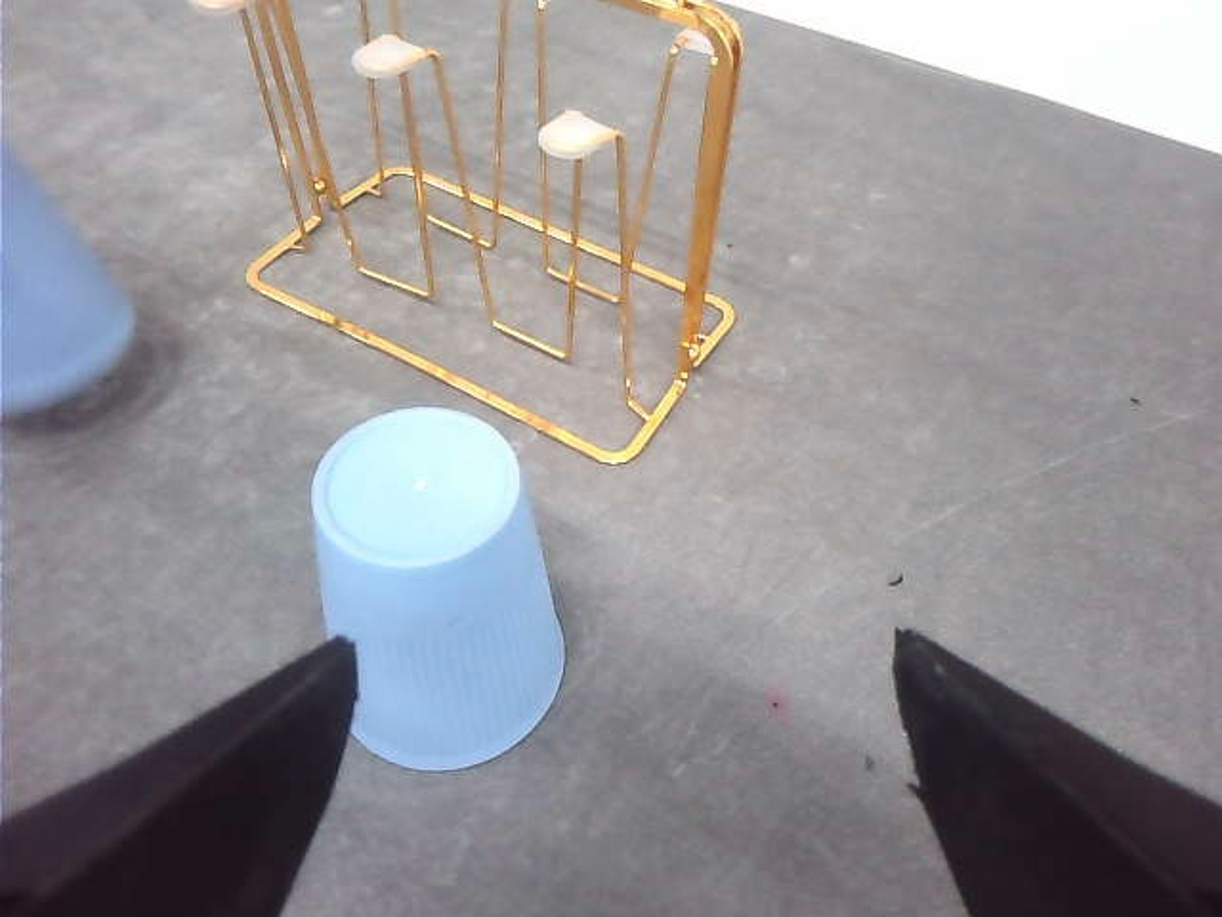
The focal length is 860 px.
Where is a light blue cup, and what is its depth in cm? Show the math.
Position in the image: (430, 554)
Opposite edges: (325, 615), (542, 561)
Span in pixels = sqrt((542 - 325)**2 + (615 - 561)**2) = 224 px
Physical span ~ 6.5 cm
Distance = focal length * physical span / span in pixels = 860 * 6.5 / 224 = 25.0 cm
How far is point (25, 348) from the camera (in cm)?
34.0
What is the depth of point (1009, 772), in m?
0.094
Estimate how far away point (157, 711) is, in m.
0.301
